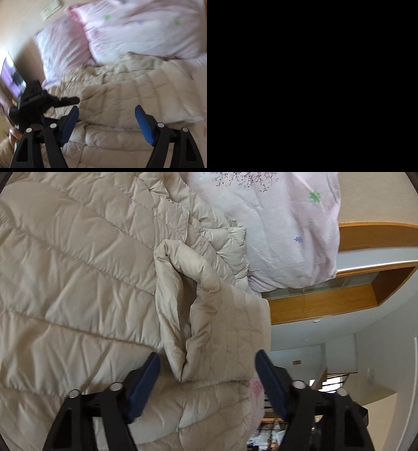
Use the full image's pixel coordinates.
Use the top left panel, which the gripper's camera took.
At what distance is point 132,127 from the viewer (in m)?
0.179

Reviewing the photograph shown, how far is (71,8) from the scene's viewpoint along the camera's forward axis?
11.74 inches

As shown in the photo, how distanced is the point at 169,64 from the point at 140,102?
0.199 meters

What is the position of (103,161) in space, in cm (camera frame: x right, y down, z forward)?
(-0.2, 15.3, 13.5)

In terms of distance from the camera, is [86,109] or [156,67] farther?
[156,67]

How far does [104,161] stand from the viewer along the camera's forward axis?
5.35 inches

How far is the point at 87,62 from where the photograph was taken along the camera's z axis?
457 millimetres

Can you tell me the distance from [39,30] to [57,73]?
39.0cm

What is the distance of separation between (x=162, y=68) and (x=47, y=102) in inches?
13.83

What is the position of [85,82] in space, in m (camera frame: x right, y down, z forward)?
(-0.075, -0.007, 0.386)

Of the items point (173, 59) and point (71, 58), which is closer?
point (173, 59)

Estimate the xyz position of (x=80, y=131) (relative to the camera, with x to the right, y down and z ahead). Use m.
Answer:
(-0.058, 0.118, 0.203)

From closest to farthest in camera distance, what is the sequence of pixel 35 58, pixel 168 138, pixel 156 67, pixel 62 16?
pixel 168 138 → pixel 156 67 → pixel 62 16 → pixel 35 58

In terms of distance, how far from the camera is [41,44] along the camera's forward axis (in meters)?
0.477

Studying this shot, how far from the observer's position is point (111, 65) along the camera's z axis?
1.252ft

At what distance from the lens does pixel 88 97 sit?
0.812 ft

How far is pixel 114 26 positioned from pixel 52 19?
1.445 feet

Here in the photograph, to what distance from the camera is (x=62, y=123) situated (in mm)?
76

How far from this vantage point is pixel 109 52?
371 millimetres

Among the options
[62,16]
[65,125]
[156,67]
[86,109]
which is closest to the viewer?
[65,125]

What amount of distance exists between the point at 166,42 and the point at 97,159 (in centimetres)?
39.2

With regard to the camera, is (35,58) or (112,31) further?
(35,58)

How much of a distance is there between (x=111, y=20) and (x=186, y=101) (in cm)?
33.2
